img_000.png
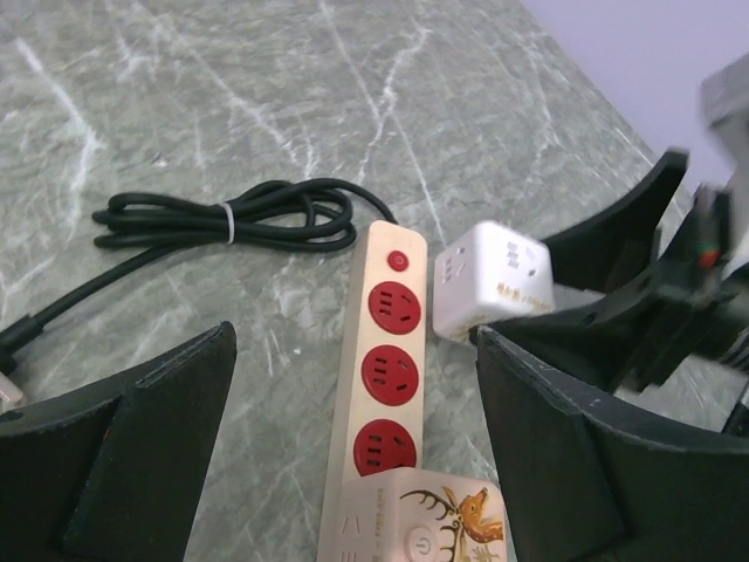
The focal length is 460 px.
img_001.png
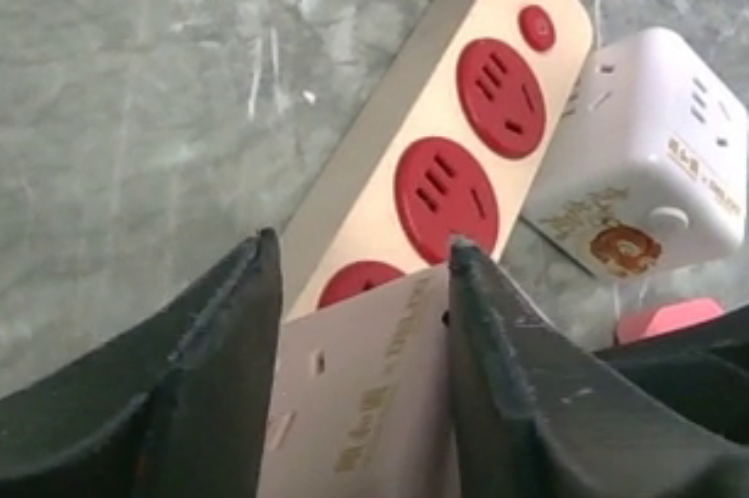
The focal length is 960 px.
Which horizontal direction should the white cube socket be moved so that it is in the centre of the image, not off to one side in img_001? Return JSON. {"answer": "left"}
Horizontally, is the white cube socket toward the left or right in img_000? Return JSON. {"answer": "right"}
